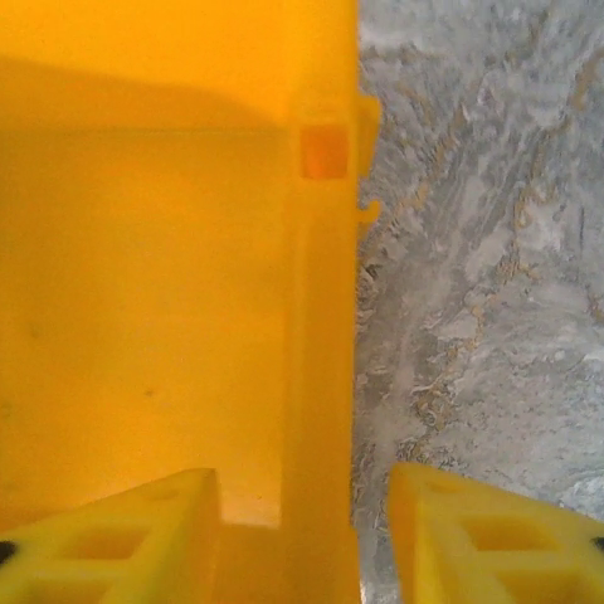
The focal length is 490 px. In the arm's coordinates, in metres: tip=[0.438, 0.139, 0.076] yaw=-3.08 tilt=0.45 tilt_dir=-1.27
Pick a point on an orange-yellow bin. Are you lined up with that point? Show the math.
Orange-yellow bin: pixel (127, 219)
Going straight down, the gripper lands at: (304, 488)
Offset right in the picture ≈ -0.057 m
Offset up in the picture ≈ 0.062 m
Picture right, in the arm's axes = (cos(yaw), sin(yaw)) = (cos(-3.08), sin(-3.08)) = (-0.998, -0.062)
Picture up, in the arm's axes = (-sin(yaw), cos(yaw)) = (0.062, -0.998)
Move = offset right × picture right + offset up × picture up = -0.057 × (-0.998, -0.062) + 0.062 × (0.062, -0.998) = (0.061, -0.058) m
Goal = tip + move = (0.438, 0.139) + (0.061, -0.058) = (0.499, 0.081) m
Distance to move = √(0.061² + (-0.058)²) = 0.084 m
Lined up (within 0.02 m)? 0.084 ≥ 0.02, so no
